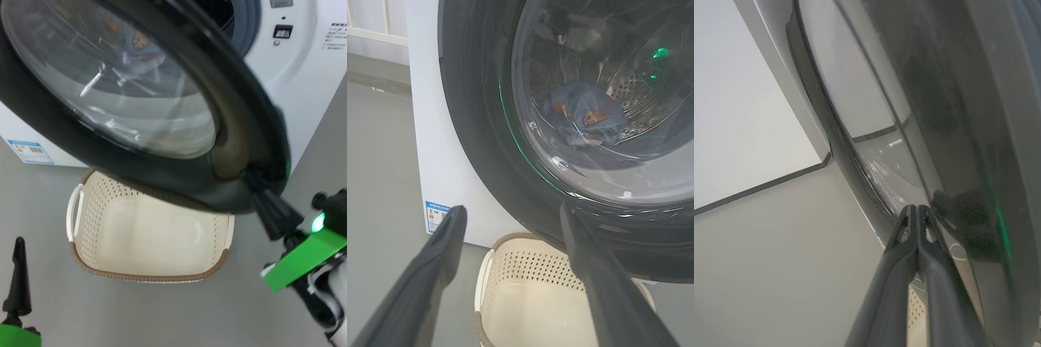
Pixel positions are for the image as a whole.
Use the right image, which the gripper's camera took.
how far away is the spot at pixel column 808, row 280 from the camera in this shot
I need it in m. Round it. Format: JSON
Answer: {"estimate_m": 0.72}
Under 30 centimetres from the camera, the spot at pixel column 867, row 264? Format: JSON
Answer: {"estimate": false}
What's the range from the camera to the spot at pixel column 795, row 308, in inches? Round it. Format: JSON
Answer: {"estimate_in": 26}
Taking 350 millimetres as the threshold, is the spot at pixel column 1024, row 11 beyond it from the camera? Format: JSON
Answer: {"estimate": false}
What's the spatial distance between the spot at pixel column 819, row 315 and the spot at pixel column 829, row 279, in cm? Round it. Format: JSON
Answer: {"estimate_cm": 10}
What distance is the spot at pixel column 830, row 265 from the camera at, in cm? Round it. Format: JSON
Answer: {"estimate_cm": 74}
